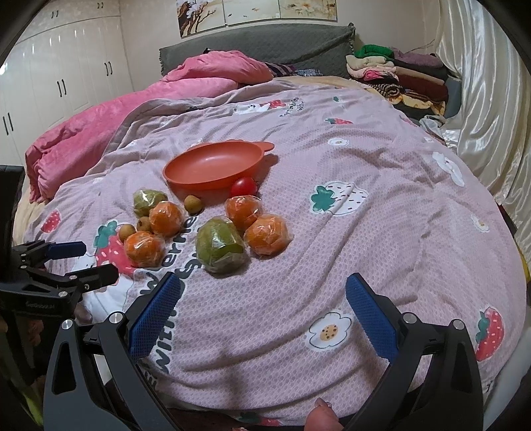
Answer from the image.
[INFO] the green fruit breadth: 4 cm
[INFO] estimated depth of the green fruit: 16 cm
